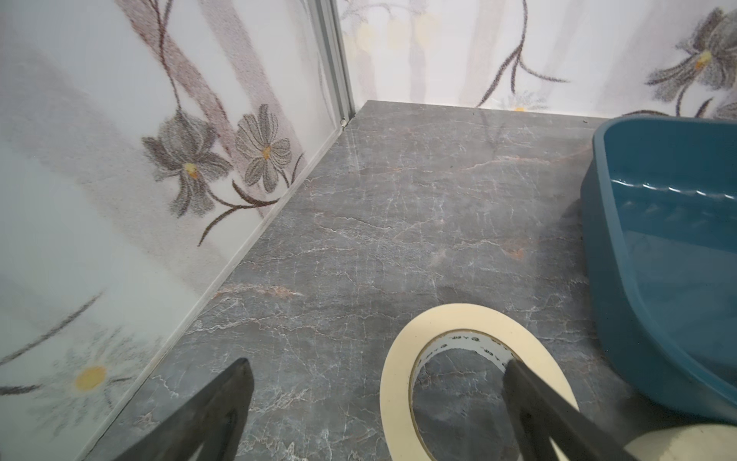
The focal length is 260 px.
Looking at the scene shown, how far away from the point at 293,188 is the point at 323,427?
32.2 cm

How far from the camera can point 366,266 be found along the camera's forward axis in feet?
0.87

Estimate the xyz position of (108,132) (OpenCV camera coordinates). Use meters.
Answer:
(-0.216, -0.072, 0.208)

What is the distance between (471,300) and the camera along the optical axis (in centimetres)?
23.0

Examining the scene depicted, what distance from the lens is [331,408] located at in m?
0.19

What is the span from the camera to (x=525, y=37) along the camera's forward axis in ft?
1.20

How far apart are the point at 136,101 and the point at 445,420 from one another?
1.132 feet

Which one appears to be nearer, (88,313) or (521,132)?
(88,313)

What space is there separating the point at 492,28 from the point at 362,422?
47.8cm

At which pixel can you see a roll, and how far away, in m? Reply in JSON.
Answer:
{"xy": [399, 359], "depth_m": 0.175}

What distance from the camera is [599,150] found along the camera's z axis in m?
0.23

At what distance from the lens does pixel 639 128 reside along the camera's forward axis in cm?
24.3

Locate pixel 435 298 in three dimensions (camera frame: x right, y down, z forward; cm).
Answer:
(5.6, 6.1, 23.6)

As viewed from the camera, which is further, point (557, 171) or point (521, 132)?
point (521, 132)

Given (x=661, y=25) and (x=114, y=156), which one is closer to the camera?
(x=114, y=156)

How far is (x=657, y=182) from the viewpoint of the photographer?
0.884ft

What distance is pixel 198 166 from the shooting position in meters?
0.28

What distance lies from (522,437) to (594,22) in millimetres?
463
